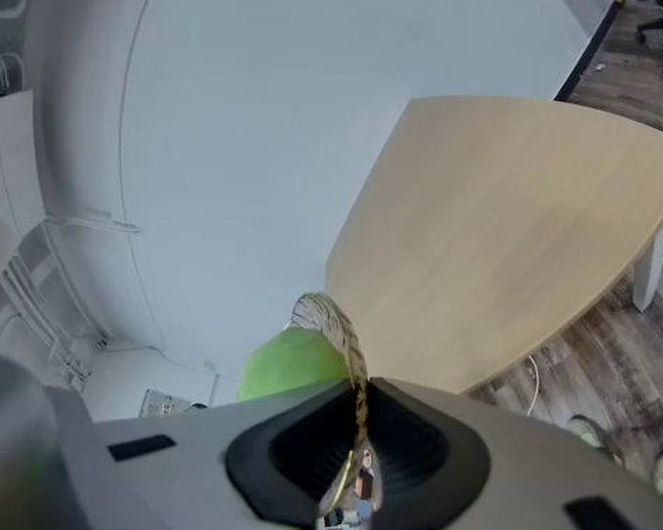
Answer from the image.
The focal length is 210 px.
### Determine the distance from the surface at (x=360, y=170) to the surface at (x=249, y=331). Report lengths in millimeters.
around 1651 mm

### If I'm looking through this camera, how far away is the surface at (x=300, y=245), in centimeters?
around 124.8 cm

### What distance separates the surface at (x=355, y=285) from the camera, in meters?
around 0.723 m

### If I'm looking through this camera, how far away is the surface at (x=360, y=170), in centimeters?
around 96.1 cm

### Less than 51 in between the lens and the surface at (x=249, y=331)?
no

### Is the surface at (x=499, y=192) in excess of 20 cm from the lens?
yes

